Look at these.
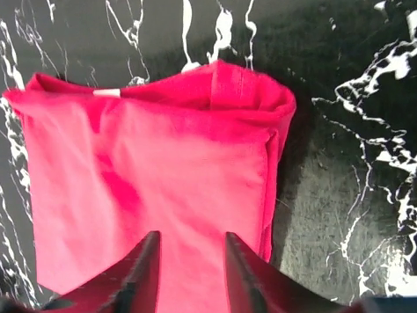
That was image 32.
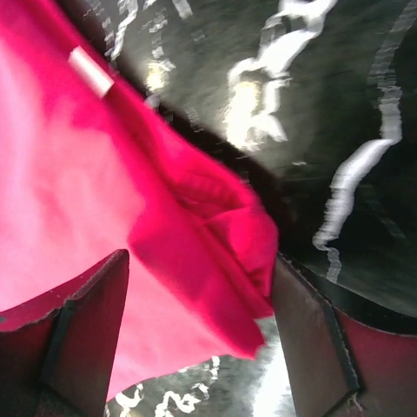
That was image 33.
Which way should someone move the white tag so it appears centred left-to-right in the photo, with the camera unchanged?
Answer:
Right.
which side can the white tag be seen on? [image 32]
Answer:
Left.
